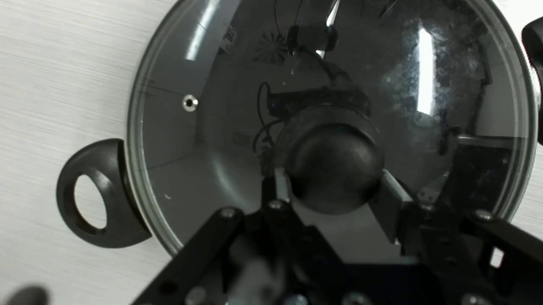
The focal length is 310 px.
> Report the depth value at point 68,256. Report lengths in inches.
About 14.7 inches from the camera.
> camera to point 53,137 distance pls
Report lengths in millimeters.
Somewhere near 343 millimeters.
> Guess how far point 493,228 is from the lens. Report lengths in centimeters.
It's about 11.1 centimeters away.
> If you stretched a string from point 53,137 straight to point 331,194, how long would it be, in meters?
Around 0.328 meters.
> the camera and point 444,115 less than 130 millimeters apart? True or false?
False.
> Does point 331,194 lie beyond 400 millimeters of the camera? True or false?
False.
